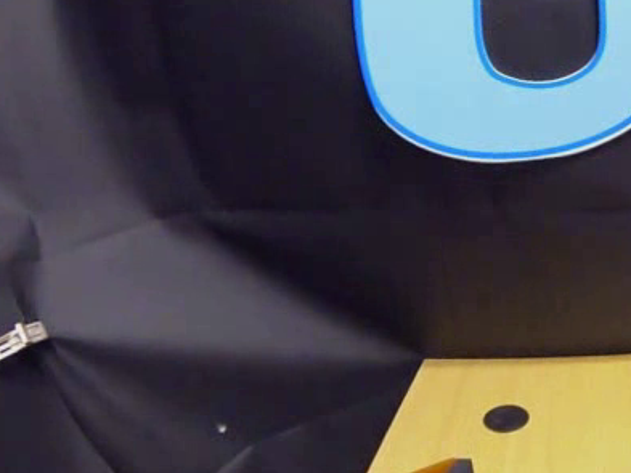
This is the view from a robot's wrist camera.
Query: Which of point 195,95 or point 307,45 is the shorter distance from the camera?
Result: point 307,45
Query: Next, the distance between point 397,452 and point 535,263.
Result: 0.301 meters
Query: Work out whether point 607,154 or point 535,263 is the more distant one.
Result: point 535,263
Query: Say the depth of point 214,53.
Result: 0.522 meters
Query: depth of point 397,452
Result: 0.555 meters
